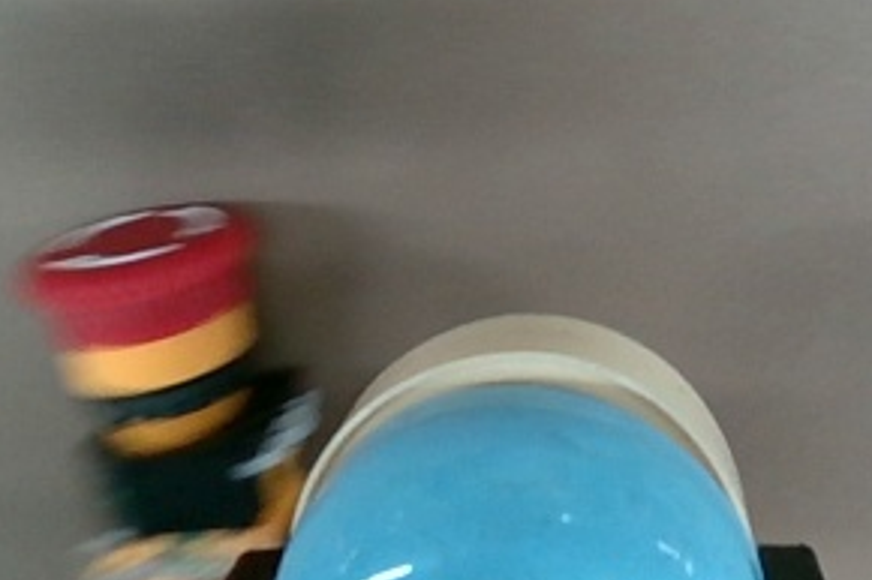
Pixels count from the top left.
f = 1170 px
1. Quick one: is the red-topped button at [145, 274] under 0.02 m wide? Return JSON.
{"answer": false}
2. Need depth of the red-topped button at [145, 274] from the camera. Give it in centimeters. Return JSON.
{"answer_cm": 19.1}
